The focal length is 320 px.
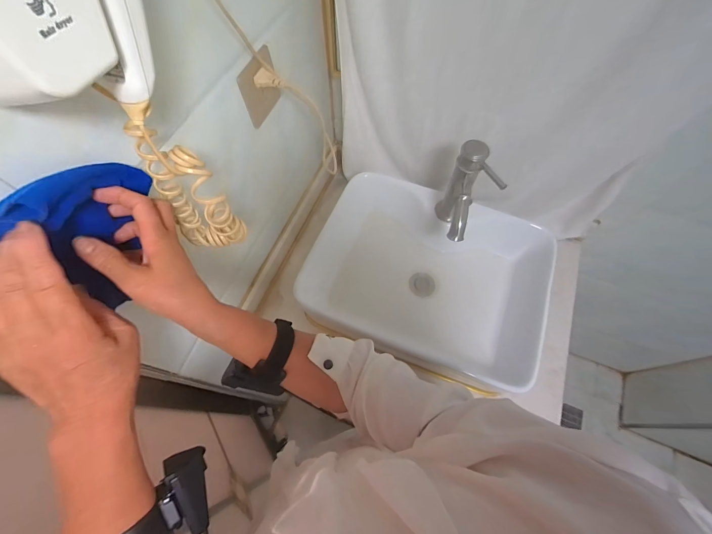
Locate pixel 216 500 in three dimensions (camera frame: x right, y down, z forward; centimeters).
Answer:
(-30.8, 51.6, 69.9)

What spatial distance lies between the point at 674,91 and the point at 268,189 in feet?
2.435

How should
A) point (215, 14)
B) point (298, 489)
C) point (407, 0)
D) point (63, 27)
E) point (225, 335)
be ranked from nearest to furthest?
point (63, 27), point (298, 489), point (225, 335), point (215, 14), point (407, 0)

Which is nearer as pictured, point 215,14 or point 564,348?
point 215,14

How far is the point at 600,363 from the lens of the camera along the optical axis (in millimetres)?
1356

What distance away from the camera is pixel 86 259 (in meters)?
0.284

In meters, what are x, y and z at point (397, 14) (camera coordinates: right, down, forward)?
(0.069, -0.424, 0.532)

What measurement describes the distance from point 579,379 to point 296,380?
4.501 feet

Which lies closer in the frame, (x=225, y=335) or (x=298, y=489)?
(x=298, y=489)

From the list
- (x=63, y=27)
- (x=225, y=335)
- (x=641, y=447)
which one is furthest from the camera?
(x=641, y=447)

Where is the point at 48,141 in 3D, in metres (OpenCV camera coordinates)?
(-0.260, -0.106, 0.268)

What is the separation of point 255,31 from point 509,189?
2.044ft

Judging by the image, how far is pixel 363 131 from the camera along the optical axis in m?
0.751

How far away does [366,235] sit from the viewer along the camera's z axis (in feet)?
2.472

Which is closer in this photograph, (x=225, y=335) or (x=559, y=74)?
(x=225, y=335)

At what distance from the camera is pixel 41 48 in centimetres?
17.6

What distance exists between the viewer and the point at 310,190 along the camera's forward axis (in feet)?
2.677

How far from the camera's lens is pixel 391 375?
0.370 metres

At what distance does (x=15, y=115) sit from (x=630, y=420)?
1744mm

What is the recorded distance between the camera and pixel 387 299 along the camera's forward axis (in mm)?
737

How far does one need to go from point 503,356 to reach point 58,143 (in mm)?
724

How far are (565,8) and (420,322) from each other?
0.580 meters

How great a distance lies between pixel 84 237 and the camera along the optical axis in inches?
11.25
